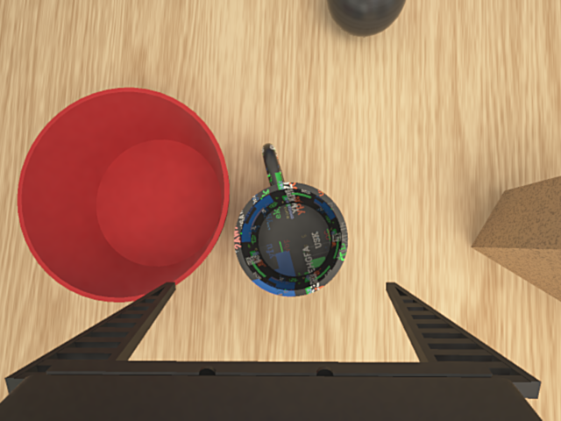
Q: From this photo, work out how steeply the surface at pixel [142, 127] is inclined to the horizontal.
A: 72°
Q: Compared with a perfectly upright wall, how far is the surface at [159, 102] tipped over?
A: 11°
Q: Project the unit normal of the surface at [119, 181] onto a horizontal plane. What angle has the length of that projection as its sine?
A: 0°
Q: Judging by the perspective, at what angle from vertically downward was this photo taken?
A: 7°
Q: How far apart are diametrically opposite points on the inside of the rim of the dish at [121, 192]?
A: 0.143 m
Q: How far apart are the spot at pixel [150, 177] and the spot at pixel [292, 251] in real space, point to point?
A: 0.138 m
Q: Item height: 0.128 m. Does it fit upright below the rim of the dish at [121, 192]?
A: No
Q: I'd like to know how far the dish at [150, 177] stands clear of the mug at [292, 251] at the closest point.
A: 0.009 m
